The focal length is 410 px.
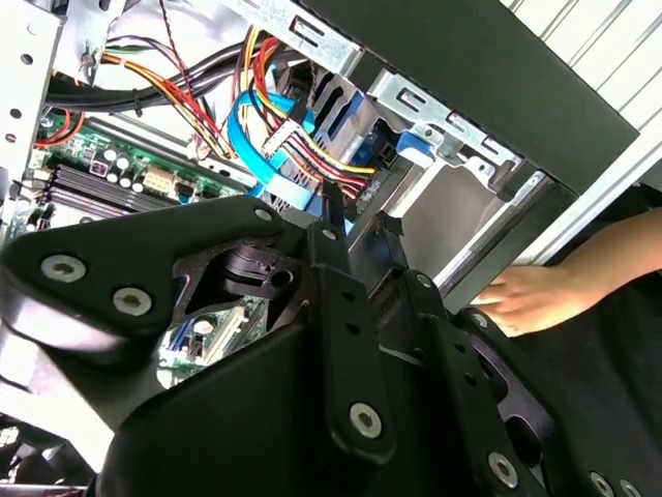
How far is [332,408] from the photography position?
6.3cm

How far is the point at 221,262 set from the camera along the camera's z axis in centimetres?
10.4

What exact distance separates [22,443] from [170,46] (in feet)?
1.065

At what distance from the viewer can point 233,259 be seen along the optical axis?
104mm

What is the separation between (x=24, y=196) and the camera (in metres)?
0.289

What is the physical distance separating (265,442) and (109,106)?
0.766 ft

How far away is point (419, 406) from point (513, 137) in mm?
134

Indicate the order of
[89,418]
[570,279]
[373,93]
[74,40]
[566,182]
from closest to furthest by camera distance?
1. [89,418]
2. [373,93]
3. [566,182]
4. [74,40]
5. [570,279]

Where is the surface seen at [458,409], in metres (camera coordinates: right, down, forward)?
(0.024, 0.030, 0.075)

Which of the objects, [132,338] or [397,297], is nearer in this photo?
[132,338]

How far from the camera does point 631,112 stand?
1.256ft

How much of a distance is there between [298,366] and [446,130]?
5.69 inches

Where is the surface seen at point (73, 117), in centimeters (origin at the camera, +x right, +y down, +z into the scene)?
(-17.7, -8.9, 28.1)

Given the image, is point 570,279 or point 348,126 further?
point 570,279

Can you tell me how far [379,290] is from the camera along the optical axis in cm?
13.3

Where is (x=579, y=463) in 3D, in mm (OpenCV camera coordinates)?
(50, 43, 80)

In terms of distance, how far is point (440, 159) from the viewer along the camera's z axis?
193mm

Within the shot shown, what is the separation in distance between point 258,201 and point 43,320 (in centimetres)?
6.2

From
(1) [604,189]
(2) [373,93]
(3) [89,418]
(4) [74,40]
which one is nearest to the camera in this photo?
(3) [89,418]

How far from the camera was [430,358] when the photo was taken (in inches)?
3.60

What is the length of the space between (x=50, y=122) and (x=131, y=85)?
6.1cm

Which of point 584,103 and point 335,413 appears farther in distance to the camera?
point 584,103

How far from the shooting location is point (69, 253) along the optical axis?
0.069 meters
